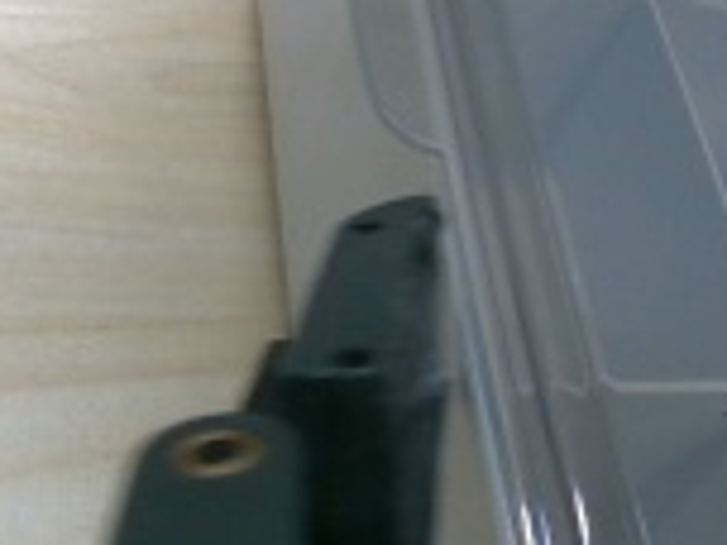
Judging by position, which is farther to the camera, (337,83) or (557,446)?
(337,83)

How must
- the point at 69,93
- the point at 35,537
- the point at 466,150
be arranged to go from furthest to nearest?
1. the point at 69,93
2. the point at 35,537
3. the point at 466,150

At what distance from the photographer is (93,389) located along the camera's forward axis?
178 mm

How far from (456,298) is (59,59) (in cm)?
14.2

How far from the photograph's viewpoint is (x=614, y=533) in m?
0.08

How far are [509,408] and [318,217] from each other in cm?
9.3

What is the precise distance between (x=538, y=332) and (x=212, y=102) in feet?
0.47

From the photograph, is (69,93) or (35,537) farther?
(69,93)

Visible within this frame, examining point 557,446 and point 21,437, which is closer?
point 557,446

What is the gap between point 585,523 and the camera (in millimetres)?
80

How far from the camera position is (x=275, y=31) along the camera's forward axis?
0.21m

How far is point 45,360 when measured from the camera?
0.18 m

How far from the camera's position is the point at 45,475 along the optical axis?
6.65 inches

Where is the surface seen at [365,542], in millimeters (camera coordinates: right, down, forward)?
(0, 19, 76)

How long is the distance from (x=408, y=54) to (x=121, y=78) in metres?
0.11

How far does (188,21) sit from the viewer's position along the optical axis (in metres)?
0.23

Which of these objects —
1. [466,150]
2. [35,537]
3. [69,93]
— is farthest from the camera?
[69,93]

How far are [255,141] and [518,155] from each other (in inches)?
4.92

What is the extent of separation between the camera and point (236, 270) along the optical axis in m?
0.20

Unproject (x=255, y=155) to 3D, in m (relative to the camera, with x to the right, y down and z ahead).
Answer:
(-0.021, -0.024, 0.214)

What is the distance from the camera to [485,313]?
88 mm

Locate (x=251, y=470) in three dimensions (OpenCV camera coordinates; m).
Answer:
(-0.007, 0.012, 0.066)

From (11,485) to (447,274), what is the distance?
0.329 ft
